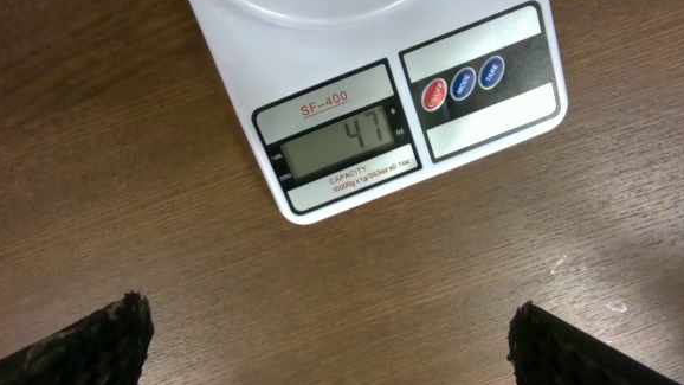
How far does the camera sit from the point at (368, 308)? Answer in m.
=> The depth is 0.220 metres.
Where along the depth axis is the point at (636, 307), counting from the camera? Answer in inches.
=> 8.9 inches from the camera.
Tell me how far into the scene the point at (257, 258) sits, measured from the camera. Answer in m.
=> 0.213 metres from the camera.
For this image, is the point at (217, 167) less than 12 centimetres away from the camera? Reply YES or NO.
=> NO
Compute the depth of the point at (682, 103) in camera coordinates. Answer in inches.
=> It's 8.1 inches away.
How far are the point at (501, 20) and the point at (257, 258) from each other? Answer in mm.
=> Estimated: 171 millimetres.
